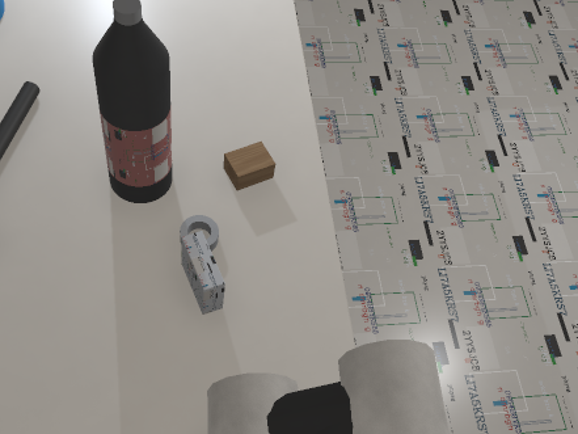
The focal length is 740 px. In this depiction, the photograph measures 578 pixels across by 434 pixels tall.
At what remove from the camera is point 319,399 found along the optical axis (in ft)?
2.07

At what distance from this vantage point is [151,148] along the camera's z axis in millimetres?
940

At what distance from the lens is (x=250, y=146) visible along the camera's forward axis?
42.04 inches

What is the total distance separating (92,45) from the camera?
3.886ft

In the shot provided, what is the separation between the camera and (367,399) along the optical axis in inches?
23.62

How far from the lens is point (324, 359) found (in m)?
0.93

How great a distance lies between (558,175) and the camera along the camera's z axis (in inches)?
86.12

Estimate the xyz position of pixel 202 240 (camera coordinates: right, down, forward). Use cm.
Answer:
(-10.9, 3.0, 92.8)

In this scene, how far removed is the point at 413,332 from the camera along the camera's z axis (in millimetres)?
1838

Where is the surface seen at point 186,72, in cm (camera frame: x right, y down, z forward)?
(-16.2, -22.8, 117.7)

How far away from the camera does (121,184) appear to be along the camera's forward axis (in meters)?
1.00
